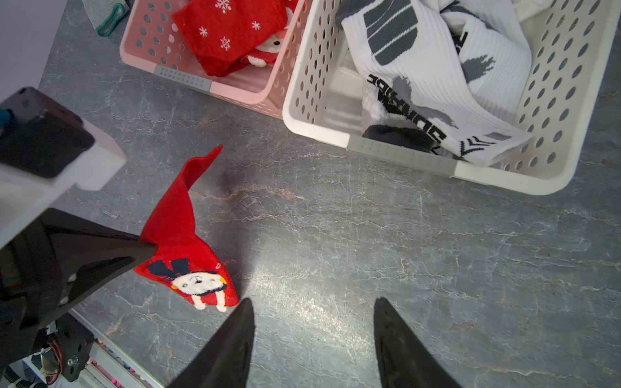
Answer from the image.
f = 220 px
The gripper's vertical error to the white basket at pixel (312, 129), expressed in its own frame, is 5 cm up.
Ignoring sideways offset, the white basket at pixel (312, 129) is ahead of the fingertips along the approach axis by 13 cm.
